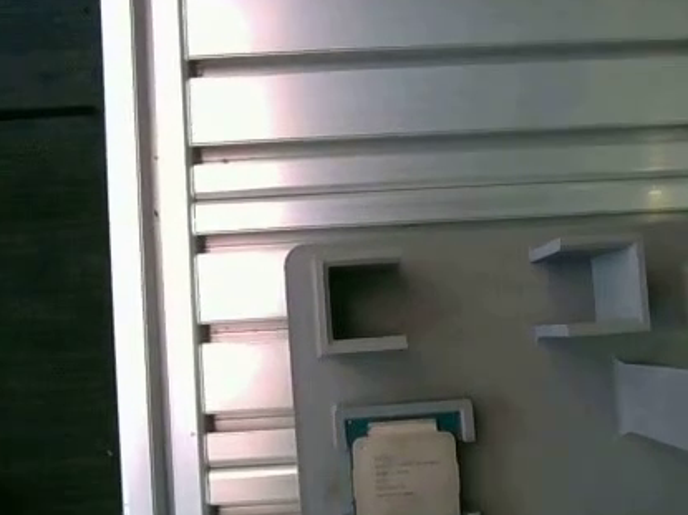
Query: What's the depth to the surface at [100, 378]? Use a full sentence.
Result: The surface at [100, 378] is at a depth of 1.127 meters.
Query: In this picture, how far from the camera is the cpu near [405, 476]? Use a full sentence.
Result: The distance from the camera to the cpu near [405, 476] is 0.264 meters.
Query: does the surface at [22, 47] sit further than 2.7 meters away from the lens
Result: No.
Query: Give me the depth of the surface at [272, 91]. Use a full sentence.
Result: Along the camera's viewing axis, the surface at [272, 91] is 0.303 meters out.
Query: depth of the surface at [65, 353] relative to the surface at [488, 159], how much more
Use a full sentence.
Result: Measured from the camera, the surface at [65, 353] sits behind the surface at [488, 159] by 0.830 meters.
